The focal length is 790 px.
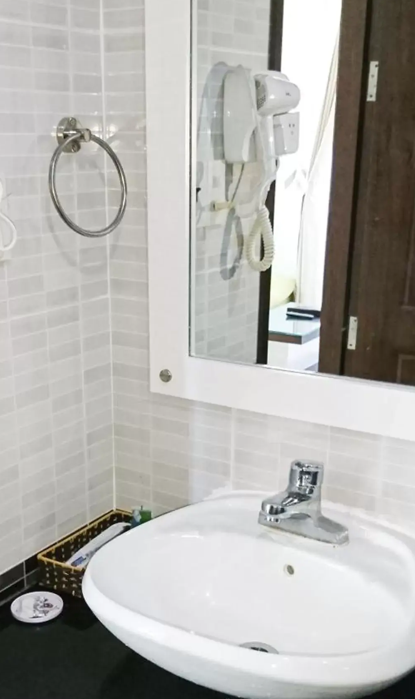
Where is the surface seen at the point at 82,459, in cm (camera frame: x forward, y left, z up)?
(153, 24, -21)

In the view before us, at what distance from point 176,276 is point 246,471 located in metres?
0.38

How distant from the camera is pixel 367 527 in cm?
130

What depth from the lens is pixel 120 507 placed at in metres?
1.65

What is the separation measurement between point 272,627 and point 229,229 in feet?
2.22

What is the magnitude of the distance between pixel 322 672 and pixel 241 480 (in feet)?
1.78

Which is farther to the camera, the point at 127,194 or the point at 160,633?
the point at 127,194

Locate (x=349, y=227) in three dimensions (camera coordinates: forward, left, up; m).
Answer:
(1.29, -0.23, 0.20)

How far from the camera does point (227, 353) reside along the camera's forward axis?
142 cm

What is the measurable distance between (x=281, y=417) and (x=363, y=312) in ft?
0.76

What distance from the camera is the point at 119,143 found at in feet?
4.74

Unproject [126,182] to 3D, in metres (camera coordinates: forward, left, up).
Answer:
(1.46, 0.15, 0.31)

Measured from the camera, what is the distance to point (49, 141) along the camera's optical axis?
1.34m

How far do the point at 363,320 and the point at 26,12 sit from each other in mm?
731

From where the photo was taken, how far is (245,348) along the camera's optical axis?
1398 mm

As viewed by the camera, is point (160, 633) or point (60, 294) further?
point (60, 294)

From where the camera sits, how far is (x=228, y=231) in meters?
1.40

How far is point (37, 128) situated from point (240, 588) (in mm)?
835

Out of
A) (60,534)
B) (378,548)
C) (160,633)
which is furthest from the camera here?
(60,534)

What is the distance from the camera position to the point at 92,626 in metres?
1.33

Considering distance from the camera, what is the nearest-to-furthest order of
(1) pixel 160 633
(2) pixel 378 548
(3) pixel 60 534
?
1. (1) pixel 160 633
2. (2) pixel 378 548
3. (3) pixel 60 534

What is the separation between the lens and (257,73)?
1.34m
